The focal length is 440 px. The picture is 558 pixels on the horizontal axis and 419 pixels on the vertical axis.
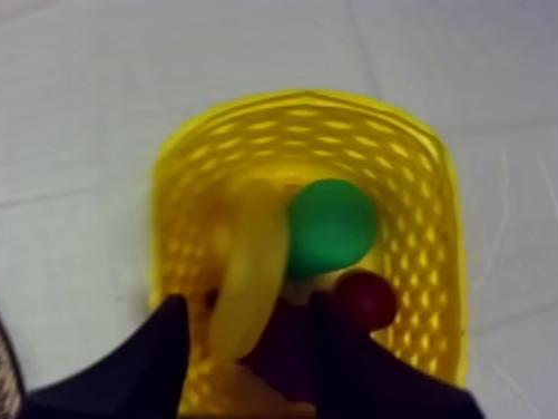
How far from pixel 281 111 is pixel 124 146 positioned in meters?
0.154

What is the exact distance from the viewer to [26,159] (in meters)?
0.326

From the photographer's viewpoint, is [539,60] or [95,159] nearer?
[95,159]

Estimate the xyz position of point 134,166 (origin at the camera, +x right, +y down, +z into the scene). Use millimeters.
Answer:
(-115, -34, 330)

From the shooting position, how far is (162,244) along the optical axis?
0.723ft

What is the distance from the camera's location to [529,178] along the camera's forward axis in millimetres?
350

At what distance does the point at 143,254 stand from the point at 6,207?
0.441ft

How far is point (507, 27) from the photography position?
0.378m

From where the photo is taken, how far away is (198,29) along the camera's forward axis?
0.354 meters

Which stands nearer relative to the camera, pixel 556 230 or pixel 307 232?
pixel 307 232

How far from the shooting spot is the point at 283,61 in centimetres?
35.3

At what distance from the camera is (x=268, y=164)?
299 mm

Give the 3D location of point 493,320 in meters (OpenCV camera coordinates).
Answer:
(0.182, 0.093, 0.326)

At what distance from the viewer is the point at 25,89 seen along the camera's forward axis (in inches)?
13.23

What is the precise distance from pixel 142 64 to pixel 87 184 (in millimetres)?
113

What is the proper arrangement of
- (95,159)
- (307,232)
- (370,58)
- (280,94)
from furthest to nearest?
(370,58) > (95,159) > (307,232) > (280,94)

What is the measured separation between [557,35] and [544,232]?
23.1 centimetres
